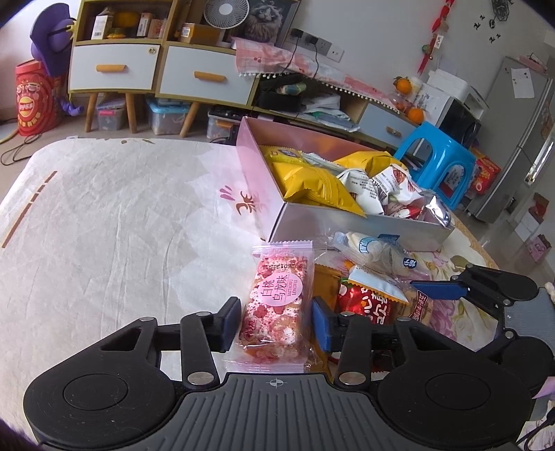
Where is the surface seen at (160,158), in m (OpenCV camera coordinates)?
(-0.134, -0.094, 0.264)

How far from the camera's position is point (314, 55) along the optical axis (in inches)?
42.23

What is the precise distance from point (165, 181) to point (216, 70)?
83.2 cm

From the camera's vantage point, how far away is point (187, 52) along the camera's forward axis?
72.5 centimetres

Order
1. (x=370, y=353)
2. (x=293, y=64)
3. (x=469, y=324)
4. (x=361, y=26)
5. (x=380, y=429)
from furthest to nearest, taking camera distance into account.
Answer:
1. (x=361, y=26)
2. (x=293, y=64)
3. (x=469, y=324)
4. (x=370, y=353)
5. (x=380, y=429)

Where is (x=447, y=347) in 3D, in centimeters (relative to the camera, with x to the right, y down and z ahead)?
(5.7, 3.6, 6.8)

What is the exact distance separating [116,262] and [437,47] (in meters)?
1.90

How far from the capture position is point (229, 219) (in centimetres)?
22.9

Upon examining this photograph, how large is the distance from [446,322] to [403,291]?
9.5 centimetres

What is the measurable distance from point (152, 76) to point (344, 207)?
37.50 inches

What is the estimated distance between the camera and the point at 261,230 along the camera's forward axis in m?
0.23

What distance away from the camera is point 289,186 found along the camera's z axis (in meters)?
0.22

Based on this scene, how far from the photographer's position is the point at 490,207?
164.4 centimetres

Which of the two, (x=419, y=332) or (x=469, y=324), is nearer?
(x=419, y=332)

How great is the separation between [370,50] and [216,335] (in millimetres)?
1590

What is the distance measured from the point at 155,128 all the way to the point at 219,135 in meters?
0.29

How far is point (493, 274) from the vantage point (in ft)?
0.60

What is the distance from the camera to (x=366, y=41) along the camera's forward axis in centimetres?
105.9

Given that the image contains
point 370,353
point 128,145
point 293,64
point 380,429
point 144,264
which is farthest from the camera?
point 293,64

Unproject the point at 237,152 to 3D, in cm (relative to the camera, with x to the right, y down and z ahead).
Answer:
(-5.4, -11.7, 32.9)

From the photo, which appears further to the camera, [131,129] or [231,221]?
[131,129]

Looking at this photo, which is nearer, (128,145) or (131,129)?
(128,145)

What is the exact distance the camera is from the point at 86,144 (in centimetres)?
24.0
